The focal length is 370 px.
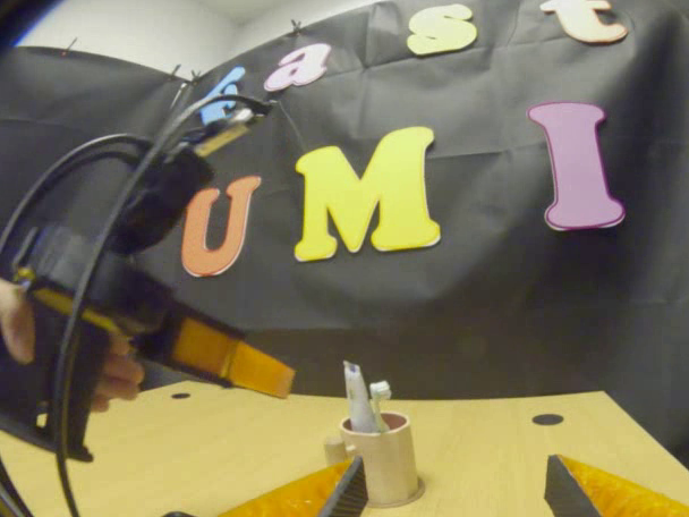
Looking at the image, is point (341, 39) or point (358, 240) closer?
point (358, 240)

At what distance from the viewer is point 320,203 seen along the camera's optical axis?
862mm

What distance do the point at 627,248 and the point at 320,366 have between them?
2.323ft

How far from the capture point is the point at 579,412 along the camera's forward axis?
0.462 meters

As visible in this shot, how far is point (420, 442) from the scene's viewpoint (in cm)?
47.5

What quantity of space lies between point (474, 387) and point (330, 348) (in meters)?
0.330

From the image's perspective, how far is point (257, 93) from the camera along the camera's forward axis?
109.7 centimetres

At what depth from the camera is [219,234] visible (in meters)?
1.038

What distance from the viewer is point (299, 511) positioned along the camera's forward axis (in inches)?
3.75

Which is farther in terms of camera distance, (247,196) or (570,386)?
(247,196)

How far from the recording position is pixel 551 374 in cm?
57.0

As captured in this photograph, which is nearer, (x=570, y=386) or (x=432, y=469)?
(x=432, y=469)

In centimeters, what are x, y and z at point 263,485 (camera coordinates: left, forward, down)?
(13.3, 37.7, 31.8)

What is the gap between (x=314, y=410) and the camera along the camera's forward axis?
690 mm

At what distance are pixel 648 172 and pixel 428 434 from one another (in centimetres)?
68.6

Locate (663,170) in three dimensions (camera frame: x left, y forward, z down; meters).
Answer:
(-0.581, 0.474, -0.224)

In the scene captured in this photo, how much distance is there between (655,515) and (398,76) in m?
1.020

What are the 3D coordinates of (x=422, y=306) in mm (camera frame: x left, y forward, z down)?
(-152, 697, 108)

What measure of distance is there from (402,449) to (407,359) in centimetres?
39.4

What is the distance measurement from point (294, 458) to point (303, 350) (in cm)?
37.1

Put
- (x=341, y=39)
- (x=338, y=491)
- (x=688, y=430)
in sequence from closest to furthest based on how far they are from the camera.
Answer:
(x=338, y=491) < (x=688, y=430) < (x=341, y=39)

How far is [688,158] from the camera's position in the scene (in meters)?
0.443

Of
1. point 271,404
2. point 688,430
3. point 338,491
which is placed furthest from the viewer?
point 271,404
